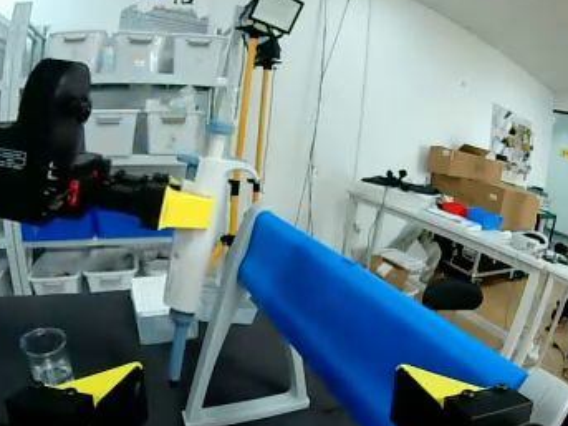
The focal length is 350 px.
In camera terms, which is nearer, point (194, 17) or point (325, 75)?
point (194, 17)

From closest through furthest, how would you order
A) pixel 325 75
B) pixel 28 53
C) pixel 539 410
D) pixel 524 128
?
1. pixel 539 410
2. pixel 28 53
3. pixel 325 75
4. pixel 524 128

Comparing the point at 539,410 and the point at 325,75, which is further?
the point at 325,75

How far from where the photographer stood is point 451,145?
3303mm

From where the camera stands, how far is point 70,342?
1.559ft

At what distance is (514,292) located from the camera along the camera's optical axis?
273.4cm

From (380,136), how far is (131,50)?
211.2 centimetres

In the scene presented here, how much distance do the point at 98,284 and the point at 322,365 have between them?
5.977 ft

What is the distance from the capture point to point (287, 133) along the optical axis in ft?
8.32

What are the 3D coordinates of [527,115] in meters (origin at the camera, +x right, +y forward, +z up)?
(3.391, 3.892, 1.451)

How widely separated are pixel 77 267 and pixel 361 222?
2.25 metres

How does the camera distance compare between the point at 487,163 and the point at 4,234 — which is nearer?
the point at 4,234

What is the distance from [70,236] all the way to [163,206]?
167.0 cm

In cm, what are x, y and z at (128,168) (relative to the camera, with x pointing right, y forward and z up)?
(-99.5, 208.5, 30.5)

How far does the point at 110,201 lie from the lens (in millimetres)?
205

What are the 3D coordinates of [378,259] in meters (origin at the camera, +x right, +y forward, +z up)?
(0.623, 2.232, -0.297)

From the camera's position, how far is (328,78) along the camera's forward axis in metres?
2.59

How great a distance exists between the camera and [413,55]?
113.00 inches

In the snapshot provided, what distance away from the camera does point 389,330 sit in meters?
0.16

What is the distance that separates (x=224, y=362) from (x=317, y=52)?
2509 millimetres

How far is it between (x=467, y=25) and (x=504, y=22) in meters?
0.47

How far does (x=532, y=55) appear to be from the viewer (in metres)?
3.15

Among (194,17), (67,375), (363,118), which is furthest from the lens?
(363,118)
